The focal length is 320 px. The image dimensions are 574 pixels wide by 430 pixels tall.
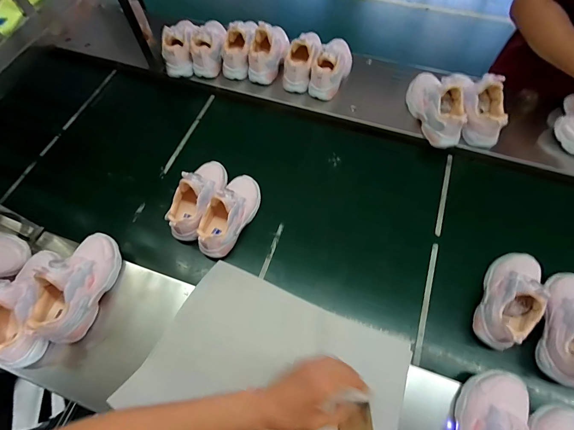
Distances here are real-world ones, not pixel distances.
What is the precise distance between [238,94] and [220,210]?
1.268ft

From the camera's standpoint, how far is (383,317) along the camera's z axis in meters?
0.60

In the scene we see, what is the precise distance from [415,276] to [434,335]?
0.360ft

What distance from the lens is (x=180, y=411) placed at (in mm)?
348

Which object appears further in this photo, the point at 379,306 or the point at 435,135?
the point at 435,135

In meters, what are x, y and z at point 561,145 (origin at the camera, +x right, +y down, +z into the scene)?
(0.621, -0.158, 0.718)

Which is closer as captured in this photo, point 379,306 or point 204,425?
point 204,425

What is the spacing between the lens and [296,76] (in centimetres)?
77.4

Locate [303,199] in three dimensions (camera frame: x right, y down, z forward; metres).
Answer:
(0.037, -0.034, 0.705)

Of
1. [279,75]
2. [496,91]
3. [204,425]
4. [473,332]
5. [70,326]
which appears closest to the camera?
[204,425]

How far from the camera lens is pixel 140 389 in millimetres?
516

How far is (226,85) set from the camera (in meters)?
0.85

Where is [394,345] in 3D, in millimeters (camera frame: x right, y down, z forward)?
(179, 217, 528)

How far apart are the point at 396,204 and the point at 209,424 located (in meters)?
0.52

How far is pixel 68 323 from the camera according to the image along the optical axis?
20.78 inches

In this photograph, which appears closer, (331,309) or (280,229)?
(331,309)

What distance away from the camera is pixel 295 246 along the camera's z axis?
0.66 m

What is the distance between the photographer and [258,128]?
3.248ft

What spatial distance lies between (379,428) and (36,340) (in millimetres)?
572

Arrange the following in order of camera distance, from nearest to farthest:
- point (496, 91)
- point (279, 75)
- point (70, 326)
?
1. point (70, 326)
2. point (496, 91)
3. point (279, 75)

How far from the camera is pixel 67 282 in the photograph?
20.23 inches

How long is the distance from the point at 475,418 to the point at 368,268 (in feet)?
0.92

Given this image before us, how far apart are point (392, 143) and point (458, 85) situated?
0.18 metres
